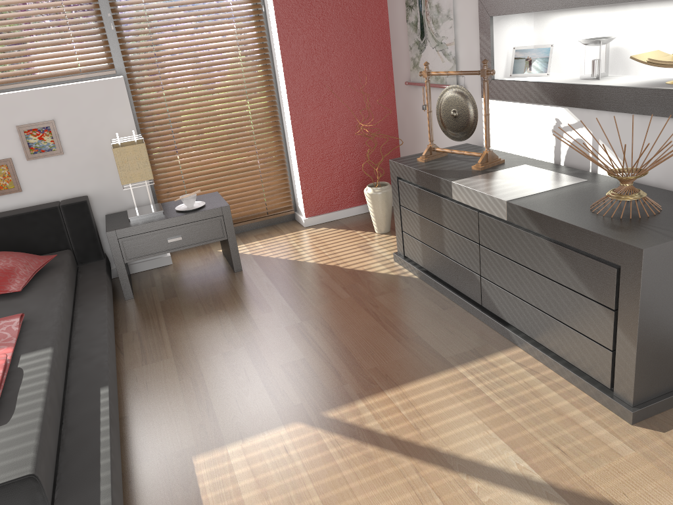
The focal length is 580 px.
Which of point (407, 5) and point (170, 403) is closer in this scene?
point (170, 403)

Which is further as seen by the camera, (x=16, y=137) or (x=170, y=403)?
(x=16, y=137)

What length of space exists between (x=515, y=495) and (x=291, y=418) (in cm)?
83

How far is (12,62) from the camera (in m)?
3.44

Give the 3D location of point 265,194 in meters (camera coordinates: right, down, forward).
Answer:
(-0.52, -0.42, 4.25)

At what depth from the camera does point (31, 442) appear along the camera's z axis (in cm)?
170

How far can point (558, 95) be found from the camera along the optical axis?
264 cm

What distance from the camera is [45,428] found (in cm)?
178

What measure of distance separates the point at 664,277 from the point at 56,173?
10.5ft

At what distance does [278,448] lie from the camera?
201 cm

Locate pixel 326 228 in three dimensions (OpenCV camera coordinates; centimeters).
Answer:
(-7, -17, 414)

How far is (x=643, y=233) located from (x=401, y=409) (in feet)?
3.29

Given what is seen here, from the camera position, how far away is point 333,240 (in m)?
3.90

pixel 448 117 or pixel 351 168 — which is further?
pixel 351 168

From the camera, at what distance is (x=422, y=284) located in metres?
3.09

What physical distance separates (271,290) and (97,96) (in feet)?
5.05

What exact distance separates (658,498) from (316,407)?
3.72 ft

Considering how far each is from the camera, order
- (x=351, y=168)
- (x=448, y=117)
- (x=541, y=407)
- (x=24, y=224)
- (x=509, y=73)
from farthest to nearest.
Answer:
(x=351, y=168) → (x=24, y=224) → (x=509, y=73) → (x=448, y=117) → (x=541, y=407)

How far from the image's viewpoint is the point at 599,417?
6.42ft

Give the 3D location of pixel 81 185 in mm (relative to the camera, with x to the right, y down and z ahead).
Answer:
(-1541, -404, 3526)

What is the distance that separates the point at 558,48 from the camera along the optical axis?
9.63 ft

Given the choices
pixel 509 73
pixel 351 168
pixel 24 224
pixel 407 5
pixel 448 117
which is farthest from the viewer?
pixel 351 168

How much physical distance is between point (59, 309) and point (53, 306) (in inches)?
2.1
